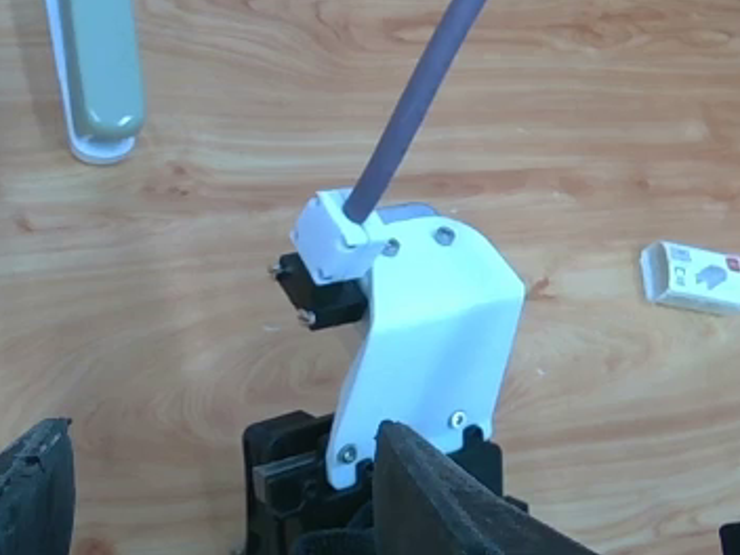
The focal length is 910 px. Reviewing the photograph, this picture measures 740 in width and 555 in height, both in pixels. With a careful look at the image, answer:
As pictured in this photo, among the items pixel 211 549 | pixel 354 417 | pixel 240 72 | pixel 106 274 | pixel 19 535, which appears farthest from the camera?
pixel 240 72

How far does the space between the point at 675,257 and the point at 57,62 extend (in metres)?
0.33

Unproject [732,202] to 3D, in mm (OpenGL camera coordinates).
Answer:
(212, 43, -581)

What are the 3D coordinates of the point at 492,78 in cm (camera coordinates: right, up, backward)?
(6.6, 11.1, -53.2)

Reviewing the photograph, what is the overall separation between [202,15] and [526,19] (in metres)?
0.20

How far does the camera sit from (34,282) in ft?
1.21

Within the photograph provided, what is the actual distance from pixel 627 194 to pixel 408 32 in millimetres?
154

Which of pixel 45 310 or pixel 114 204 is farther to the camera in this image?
pixel 114 204

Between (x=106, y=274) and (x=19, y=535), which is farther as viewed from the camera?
(x=106, y=274)

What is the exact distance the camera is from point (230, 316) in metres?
0.40

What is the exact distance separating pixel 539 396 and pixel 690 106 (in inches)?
9.38

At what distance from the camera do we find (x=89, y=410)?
1.177ft

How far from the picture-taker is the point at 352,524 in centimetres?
25.7

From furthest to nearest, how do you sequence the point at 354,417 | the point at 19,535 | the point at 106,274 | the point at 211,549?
1. the point at 106,274
2. the point at 211,549
3. the point at 354,417
4. the point at 19,535

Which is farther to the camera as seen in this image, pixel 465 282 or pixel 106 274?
pixel 106 274

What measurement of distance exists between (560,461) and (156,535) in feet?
0.67

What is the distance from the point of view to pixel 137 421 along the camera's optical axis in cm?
36.7

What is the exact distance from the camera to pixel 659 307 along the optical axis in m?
0.52

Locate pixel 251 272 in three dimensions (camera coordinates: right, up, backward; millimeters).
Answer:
(-56, 2, -417)

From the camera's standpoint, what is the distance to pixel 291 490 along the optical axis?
25.3 centimetres

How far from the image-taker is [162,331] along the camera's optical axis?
38.7 cm

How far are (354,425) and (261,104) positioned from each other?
0.795ft

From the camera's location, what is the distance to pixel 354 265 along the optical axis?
25.0 centimetres
